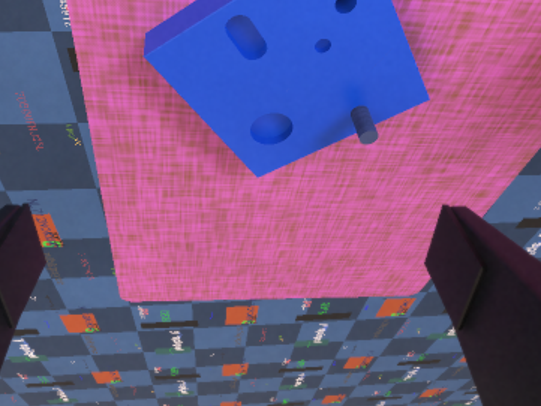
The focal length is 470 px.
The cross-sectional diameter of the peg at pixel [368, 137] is 0.009 m.
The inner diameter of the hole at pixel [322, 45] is 0.007 m.
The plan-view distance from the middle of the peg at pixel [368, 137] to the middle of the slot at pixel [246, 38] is 0.073 m.
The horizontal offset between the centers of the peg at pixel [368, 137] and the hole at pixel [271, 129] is 0.044 m.
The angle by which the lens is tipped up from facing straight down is 53°.
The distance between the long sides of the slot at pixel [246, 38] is 0.012 m.
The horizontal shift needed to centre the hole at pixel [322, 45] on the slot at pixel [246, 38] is 0.034 m.
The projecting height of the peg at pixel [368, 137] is 0.018 m.
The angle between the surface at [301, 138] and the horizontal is 0°.
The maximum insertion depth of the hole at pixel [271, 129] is 0.005 m.
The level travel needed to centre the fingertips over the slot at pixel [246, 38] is 0.025 m.
